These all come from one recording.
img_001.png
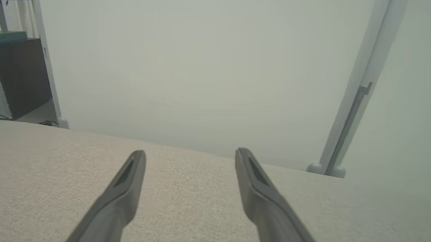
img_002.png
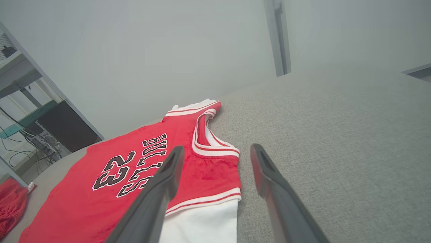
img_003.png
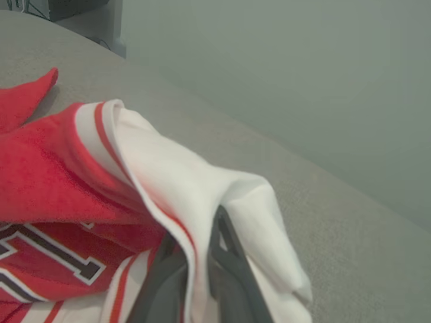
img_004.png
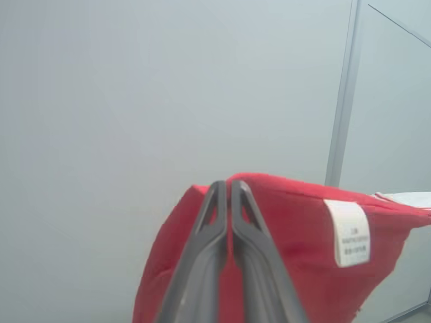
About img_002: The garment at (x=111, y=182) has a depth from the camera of 12.4 inches.
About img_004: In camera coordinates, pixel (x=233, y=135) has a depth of 21.8 inches.
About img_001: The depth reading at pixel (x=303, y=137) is 28.5 inches.
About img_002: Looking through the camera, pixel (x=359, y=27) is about 24.4 inches away.
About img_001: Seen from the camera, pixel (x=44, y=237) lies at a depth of 8.7 inches.
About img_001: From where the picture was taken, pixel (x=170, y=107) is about 29.4 inches away.
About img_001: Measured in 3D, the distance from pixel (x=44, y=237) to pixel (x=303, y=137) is 27.1 inches.
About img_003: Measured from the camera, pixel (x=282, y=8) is 22.1 inches away.
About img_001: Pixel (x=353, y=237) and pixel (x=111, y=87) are 29.8 inches apart.
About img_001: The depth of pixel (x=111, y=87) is 29.5 inches.
